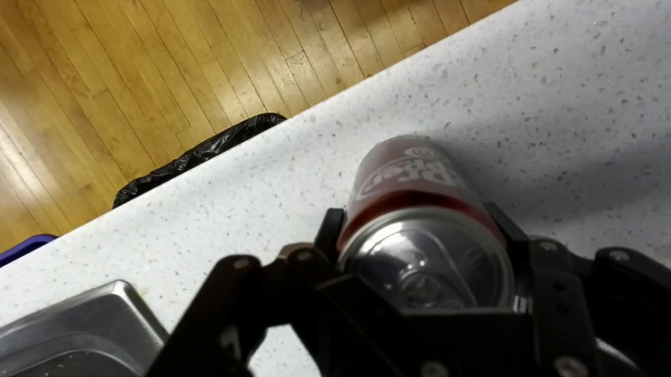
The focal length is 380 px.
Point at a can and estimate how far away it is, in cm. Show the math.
Position in the image: (422, 241)
Edges: (345, 222), (494, 222)
Size in the image = 494 - 345 = 149 px
Physical size ≈ 4.7 cm
Depth = focal length * physical size / size in the image = 380 * 4.7 / 149 = 12.0 cm
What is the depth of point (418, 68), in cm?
19.3
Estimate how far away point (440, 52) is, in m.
0.19
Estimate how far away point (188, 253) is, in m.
0.25
